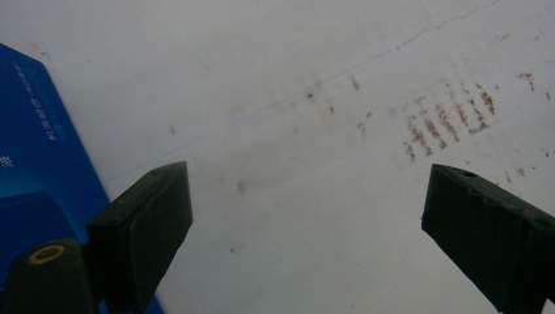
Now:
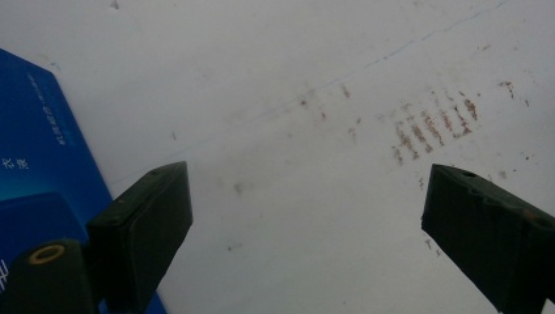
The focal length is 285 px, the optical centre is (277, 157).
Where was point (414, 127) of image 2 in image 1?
[427, 122]
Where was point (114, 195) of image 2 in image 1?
[111, 195]
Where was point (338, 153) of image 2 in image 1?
[347, 149]
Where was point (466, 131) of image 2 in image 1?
[483, 126]
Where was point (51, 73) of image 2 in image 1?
[41, 64]
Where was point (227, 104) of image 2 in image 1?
[229, 96]
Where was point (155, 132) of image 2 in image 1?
[152, 127]
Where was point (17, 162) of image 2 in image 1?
[1, 160]
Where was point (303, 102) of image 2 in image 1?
[309, 95]
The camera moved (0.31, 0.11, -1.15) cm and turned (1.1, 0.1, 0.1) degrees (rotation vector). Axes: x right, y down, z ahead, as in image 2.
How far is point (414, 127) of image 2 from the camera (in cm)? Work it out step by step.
Match in image 1: (427, 122)
Lens distortion: small
Without the rotation = (427, 122) rotated by (-1.1, -0.1, -0.1) degrees = (426, 127)
Disparity in x = 426 - 414 = 12 px
Pixels from centre = 426 - 277 = 149 px
Depth = (focal length * move right - pixels from centre * move ahead) / disparity = (285 * 0.31 - 149 * (-1.15)) / 12 = (88.35 - (-171.35)) / 12 = 259.7 / 12 = 21.6 cm
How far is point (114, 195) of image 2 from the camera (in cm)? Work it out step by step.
Match in image 1: (111, 195)
Lens distortion: small
Without the rotation = (111, 195) rotated by (-1.1, -0.1, -0.1) degrees = (110, 201)
Disparity in y = 201 - 195 = 6 px, too small to triangulate
Depth ≈ 19.7 cm
